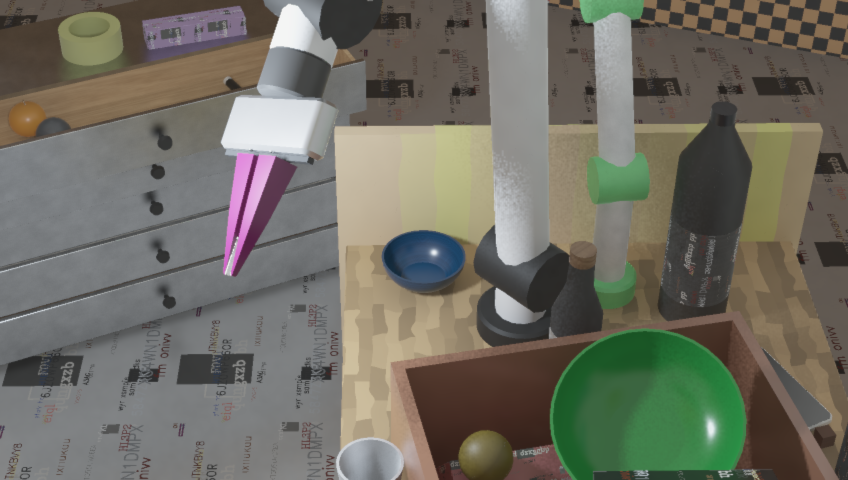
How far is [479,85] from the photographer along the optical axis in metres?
3.772

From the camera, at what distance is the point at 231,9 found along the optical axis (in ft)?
9.027

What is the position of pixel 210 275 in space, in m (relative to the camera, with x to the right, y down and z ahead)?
(-0.449, 0.075, 3.025)

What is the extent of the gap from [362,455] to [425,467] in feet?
0.518

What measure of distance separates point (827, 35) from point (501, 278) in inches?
94.88

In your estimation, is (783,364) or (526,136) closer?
(526,136)

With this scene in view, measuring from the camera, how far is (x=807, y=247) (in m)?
3.253

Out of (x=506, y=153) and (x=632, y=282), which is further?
(x=632, y=282)

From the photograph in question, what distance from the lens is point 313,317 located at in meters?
3.055

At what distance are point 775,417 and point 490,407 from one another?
0.309 m

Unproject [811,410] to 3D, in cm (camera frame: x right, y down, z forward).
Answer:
(46.4, 20.4, 172.3)

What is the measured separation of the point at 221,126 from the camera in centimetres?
264.7

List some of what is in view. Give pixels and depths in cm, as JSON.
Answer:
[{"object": "cube", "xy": [824, 436], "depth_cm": 167.7}]

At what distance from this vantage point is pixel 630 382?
5.038ft

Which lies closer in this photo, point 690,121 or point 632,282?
point 632,282

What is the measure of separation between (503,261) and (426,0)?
8.128 ft

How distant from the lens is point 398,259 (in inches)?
76.00

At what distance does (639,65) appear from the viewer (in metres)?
3.855
